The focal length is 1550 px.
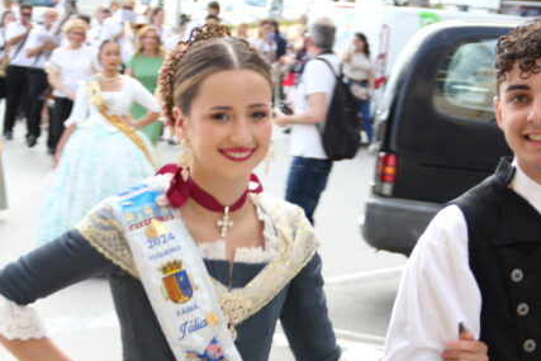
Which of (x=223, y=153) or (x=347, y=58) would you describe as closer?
(x=223, y=153)

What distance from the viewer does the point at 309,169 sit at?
11079 millimetres

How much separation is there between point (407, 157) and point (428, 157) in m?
0.13

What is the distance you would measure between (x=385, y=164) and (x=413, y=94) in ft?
1.47

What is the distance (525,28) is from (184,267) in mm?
793

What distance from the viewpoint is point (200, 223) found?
305cm

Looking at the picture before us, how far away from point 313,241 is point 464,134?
609 centimetres

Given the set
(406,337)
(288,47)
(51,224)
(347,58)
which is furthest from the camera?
(288,47)

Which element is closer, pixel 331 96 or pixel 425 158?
pixel 425 158

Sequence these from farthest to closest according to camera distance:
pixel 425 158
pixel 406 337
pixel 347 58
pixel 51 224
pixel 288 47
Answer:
pixel 288 47
pixel 347 58
pixel 51 224
pixel 425 158
pixel 406 337

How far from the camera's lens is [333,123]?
432 inches

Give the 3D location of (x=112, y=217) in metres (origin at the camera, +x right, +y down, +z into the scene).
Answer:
(-0.30, 0.07, 2.98)

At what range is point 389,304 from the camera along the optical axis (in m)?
9.76

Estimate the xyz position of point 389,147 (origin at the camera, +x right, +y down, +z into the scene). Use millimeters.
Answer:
(711, -197, 9272)

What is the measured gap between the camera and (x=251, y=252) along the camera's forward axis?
304cm

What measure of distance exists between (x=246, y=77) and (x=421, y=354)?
2.09ft

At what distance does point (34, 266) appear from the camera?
2.94 m

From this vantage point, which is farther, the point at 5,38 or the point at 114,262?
the point at 5,38

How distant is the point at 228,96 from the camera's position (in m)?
3.02

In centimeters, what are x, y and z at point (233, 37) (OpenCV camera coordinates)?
(-8, -29, 320)

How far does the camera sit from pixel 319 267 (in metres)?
3.22

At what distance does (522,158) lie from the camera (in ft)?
9.64

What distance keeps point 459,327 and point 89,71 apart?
48.8 ft
